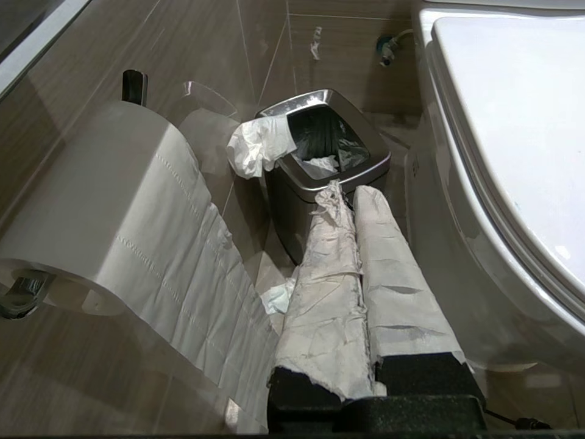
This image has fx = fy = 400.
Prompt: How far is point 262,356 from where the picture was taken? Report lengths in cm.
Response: 45.6

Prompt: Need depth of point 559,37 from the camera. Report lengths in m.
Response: 0.522

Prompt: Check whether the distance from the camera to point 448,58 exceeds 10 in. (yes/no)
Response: Yes

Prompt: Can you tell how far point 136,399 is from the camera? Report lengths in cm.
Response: 40.4

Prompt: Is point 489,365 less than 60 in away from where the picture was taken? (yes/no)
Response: Yes

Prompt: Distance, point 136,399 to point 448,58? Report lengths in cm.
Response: 54.4

